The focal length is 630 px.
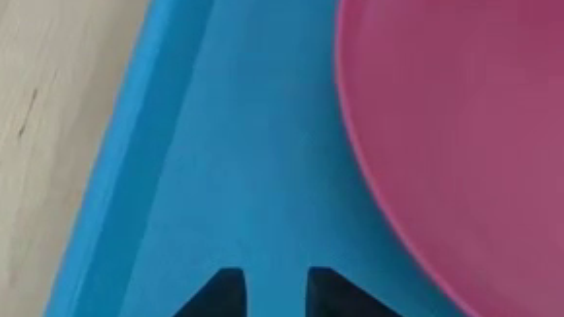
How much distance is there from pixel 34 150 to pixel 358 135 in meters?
0.129

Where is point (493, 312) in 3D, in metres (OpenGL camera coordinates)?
(0.075, -0.056, -0.234)

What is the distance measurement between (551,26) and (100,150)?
209 millimetres

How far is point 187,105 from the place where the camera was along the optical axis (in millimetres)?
265

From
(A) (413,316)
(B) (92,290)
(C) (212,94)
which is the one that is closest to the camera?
(B) (92,290)

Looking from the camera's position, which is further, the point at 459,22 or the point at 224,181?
the point at 459,22

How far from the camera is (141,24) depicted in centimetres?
27.7

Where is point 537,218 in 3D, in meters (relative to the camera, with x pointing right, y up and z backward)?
(0.100, -0.024, -0.261)

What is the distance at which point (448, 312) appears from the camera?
0.804ft

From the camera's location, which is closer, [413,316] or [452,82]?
[413,316]

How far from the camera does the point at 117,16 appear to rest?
278 millimetres

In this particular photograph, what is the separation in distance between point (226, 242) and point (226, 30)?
0.320ft

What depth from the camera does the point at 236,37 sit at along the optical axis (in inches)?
11.04

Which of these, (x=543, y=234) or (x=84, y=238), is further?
(x=543, y=234)

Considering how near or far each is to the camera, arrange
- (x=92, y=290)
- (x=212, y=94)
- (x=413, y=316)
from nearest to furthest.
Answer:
(x=92, y=290) < (x=413, y=316) < (x=212, y=94)

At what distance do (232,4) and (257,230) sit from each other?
10.7cm

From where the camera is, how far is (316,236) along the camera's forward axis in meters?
0.248

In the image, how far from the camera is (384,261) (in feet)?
0.815

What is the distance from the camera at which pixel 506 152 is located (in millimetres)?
272

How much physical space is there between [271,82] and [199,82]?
31mm

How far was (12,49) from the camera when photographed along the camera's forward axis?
0.867 feet

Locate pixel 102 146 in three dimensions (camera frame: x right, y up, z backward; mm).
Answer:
(-68, 4, -232)

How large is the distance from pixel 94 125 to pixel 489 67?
17.2 cm
